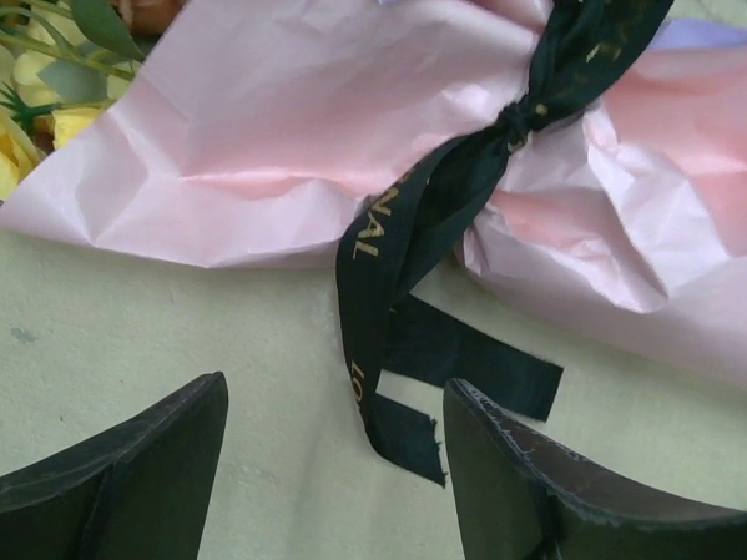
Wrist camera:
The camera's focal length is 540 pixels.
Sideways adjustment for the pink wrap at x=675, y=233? Probably 10.2 cm to the right.
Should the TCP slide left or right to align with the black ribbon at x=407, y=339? From what I can see, right.
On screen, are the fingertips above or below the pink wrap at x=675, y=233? In the shot, the fingertips are below the pink wrap at x=675, y=233.
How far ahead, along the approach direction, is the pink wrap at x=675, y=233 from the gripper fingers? Estimated 4.2 cm.
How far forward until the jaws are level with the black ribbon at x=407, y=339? 6.3 cm.
